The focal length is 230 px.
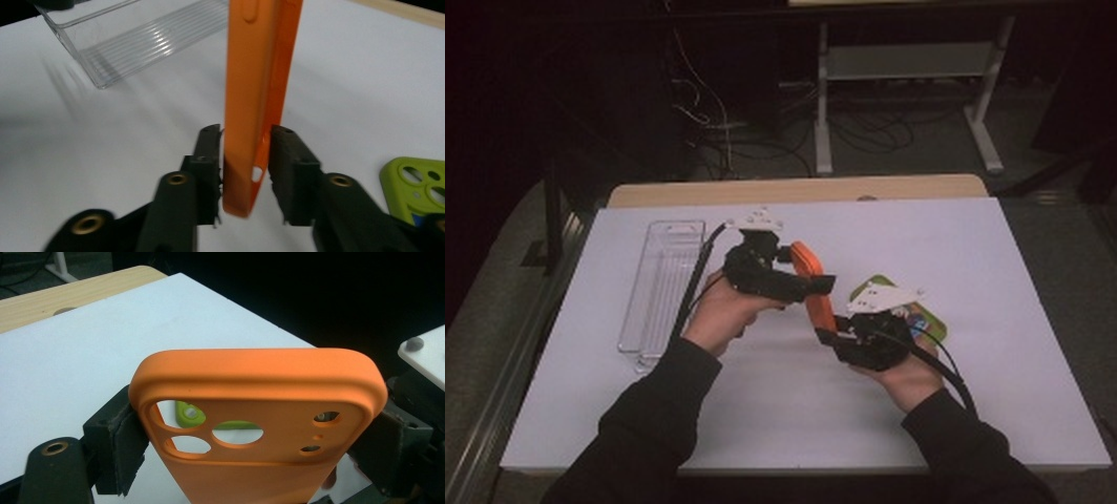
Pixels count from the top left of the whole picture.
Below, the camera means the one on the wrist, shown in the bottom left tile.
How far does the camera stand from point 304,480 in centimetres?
9.6

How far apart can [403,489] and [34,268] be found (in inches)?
79.25

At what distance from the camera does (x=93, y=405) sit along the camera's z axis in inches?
9.39

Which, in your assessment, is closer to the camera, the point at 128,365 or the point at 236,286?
the point at 128,365

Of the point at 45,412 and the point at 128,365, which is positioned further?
the point at 128,365

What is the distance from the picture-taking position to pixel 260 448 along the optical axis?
0.08m

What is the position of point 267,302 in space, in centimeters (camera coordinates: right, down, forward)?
(17.2, -29.6, 88.2)

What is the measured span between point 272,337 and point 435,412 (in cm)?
31.2

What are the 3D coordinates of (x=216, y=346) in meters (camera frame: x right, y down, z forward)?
(-0.009, -0.051, 0.363)

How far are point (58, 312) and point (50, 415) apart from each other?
205 mm

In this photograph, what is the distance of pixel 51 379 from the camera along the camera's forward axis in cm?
24.5

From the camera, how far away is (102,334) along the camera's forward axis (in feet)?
1.02

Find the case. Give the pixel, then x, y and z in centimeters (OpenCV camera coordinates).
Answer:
[252,382], at (0.8, 0.1, 5.8)

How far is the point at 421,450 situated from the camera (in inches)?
2.54

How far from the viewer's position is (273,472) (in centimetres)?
9.1

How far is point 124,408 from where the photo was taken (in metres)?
0.07

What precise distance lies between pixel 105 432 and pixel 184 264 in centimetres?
131.0
